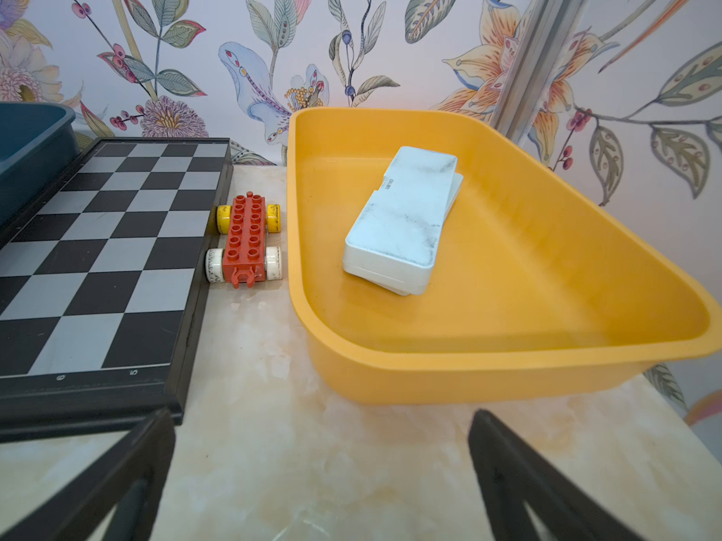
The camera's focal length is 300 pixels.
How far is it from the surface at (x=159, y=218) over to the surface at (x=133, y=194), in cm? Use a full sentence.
The distance from the surface at (x=159, y=218) to the surface at (x=133, y=194) is 5 centimetres.

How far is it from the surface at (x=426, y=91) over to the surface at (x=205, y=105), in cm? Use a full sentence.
The distance from the surface at (x=426, y=91) to the surface at (x=205, y=105) is 30 centimetres.

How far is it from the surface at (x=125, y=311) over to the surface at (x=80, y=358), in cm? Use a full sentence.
The distance from the surface at (x=125, y=311) to the surface at (x=80, y=358) is 3 centimetres.

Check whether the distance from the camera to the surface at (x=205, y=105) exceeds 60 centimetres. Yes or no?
no

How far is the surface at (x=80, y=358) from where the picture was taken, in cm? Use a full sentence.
The surface at (x=80, y=358) sits 15 centimetres from the camera.

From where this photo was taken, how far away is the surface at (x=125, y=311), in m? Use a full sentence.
The range from the camera to the surface at (x=125, y=311) is 0.17 metres.

